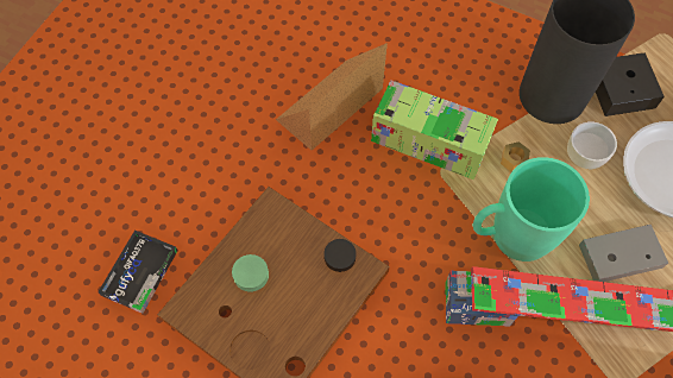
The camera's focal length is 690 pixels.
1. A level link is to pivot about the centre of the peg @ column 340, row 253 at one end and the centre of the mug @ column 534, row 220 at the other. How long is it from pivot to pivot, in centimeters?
23
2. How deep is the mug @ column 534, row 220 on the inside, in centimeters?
11
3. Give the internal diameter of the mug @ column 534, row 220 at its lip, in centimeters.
8
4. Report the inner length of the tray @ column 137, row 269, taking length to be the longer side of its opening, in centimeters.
8
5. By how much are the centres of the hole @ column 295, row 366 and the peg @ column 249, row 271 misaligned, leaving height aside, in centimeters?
12
